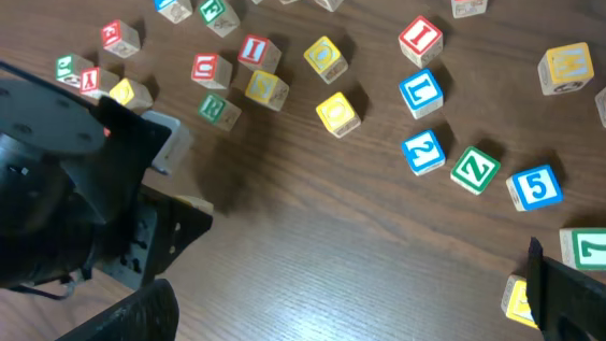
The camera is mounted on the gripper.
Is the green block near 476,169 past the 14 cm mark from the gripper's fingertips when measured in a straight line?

Yes

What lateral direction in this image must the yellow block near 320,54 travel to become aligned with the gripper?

Right

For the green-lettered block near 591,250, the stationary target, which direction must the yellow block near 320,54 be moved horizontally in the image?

Right

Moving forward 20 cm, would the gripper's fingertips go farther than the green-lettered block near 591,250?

Yes

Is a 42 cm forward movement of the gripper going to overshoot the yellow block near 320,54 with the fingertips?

Yes

